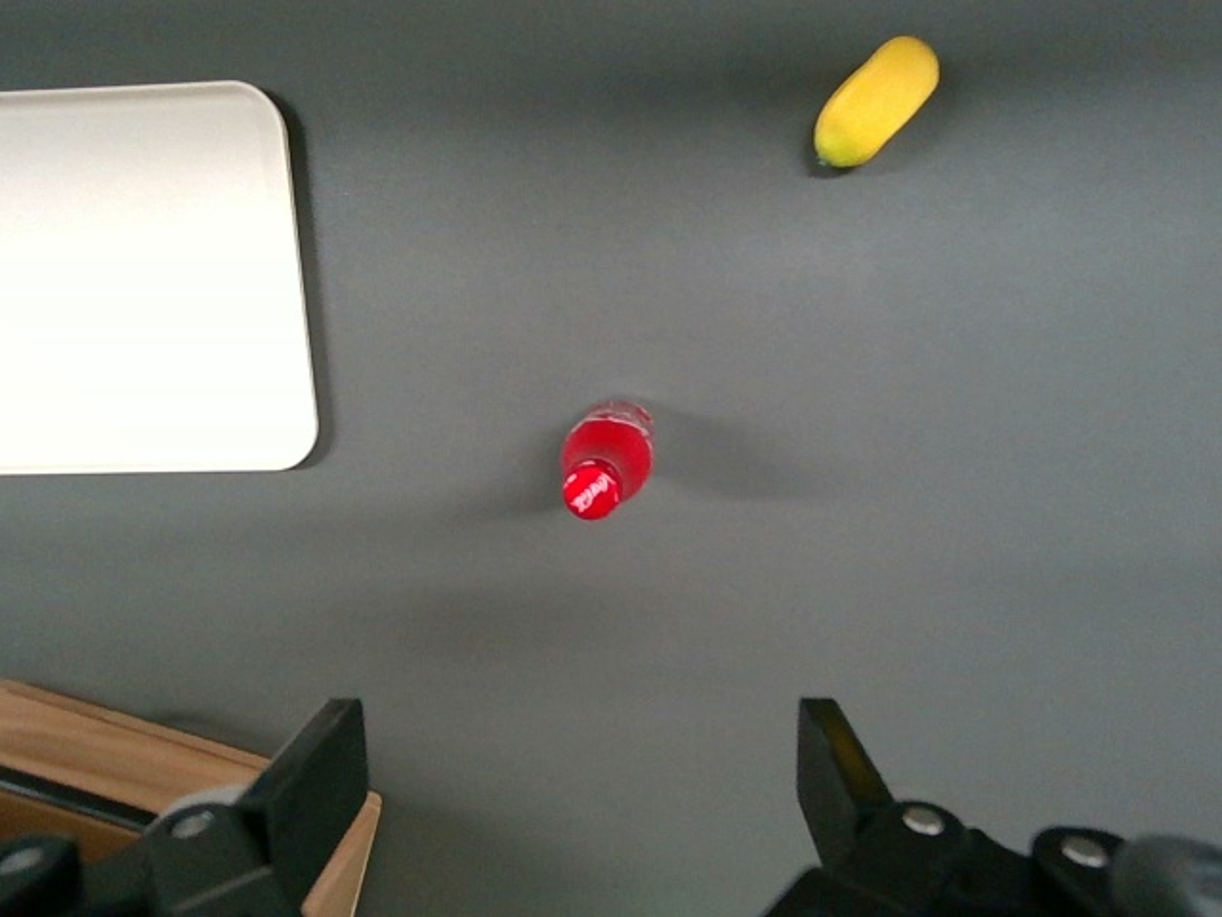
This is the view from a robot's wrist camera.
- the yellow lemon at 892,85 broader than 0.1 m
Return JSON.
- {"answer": false}
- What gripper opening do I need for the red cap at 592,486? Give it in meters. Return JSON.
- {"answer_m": 0.027}
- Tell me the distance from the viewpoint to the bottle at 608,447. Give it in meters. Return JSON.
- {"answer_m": 0.377}
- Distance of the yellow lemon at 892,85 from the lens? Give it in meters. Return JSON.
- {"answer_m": 0.430}
